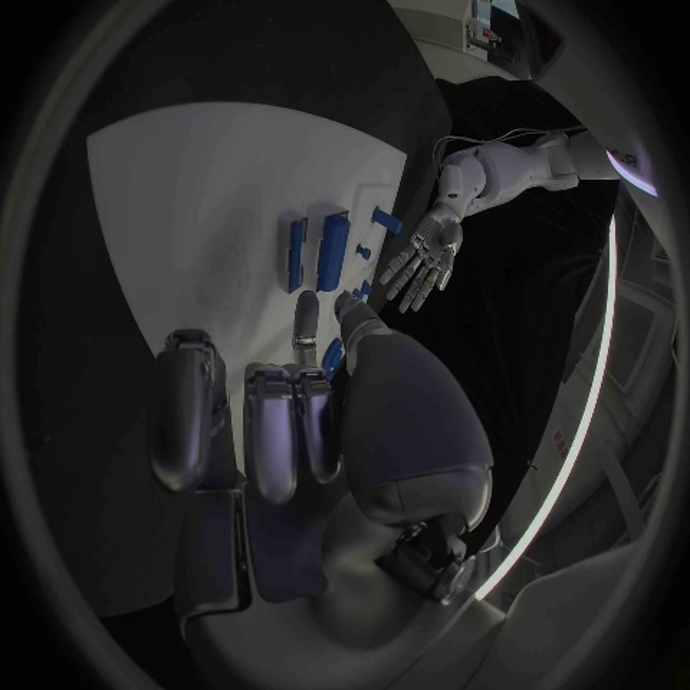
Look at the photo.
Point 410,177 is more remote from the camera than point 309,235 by 18.5 centimetres.
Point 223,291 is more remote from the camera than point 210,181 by 4.5 centimetres.
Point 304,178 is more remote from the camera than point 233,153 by 5.6 centimetres.
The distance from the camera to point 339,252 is 17.8 centimetres.
